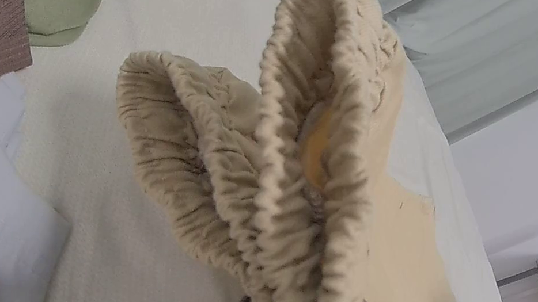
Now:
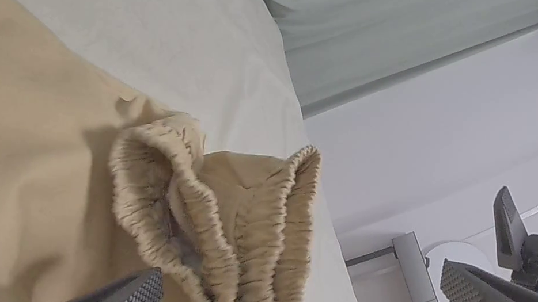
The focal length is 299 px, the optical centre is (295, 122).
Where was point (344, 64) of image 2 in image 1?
[480, 92]
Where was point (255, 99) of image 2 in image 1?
[430, 159]
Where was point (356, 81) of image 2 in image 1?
[492, 106]
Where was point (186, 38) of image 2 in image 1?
[397, 136]
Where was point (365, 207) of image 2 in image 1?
[509, 229]
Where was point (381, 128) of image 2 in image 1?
[521, 149]
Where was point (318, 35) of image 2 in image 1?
[454, 71]
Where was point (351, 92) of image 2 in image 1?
[488, 117]
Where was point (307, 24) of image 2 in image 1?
[442, 63]
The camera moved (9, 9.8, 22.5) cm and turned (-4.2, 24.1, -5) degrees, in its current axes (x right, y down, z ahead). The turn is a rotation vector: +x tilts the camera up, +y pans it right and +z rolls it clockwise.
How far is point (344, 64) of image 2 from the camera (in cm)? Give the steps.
Match in image 1: (480, 92)
Lens distortion: too large to triangulate
Depth by eye ≈ 179.8 cm
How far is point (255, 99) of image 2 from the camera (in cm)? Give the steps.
Match in image 1: (430, 159)
Lens distortion: too large to triangulate
Depth by eye ≈ 58.0 cm
